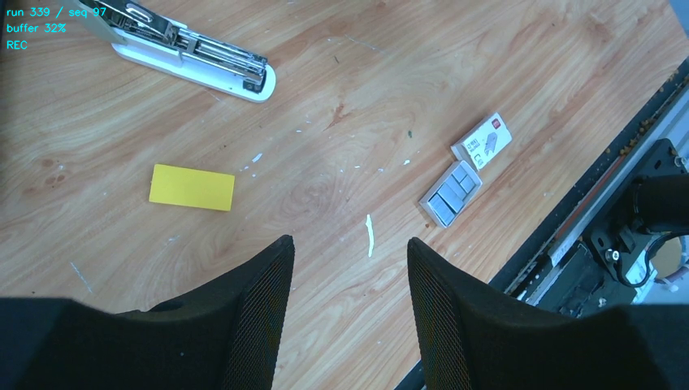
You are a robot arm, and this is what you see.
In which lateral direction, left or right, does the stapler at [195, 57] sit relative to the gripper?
Measured against the claw, the stapler at [195, 57] lies left.
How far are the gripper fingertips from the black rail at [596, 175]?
From the end effector fingertips to the black rail at [596, 175] it is 38.2 centimeters.
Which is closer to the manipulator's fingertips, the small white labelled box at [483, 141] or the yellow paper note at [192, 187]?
Comparing the small white labelled box at [483, 141] with the yellow paper note at [192, 187], the fingertips are nearer to the yellow paper note.
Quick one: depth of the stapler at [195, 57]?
In camera coordinates, the stapler at [195, 57] has a depth of 22.6 centimeters.
